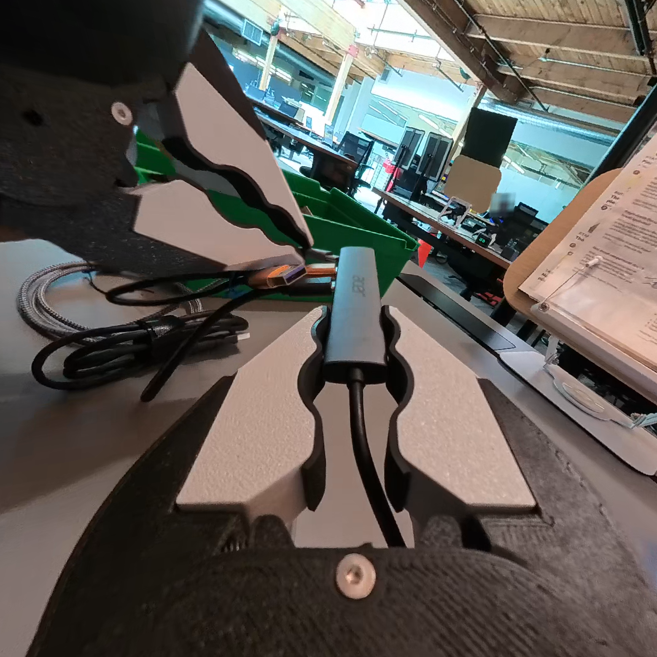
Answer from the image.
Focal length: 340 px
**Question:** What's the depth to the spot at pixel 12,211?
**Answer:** 10.3 centimetres

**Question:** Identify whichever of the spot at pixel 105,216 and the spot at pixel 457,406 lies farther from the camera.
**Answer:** the spot at pixel 105,216

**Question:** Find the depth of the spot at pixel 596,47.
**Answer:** 441.8 centimetres

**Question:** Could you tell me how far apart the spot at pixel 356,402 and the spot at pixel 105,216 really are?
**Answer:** 10.2 centimetres

